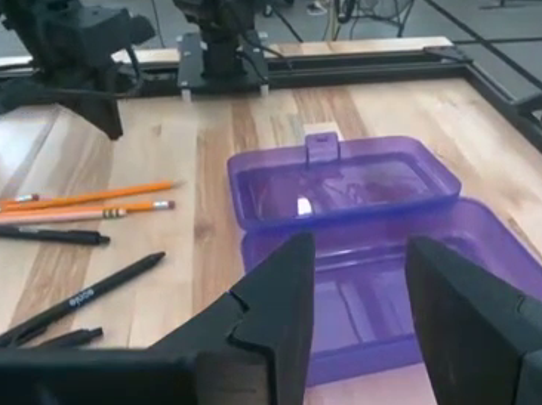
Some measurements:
(1) If you stood beside the camera facing the same way as the lens, which side is the black pen at pixel 34,327 on, left or right?
Solution: Left
(2) Which border of the frame, right or left, lies furthest from the black pen at pixel 34,327?
Solution: Right
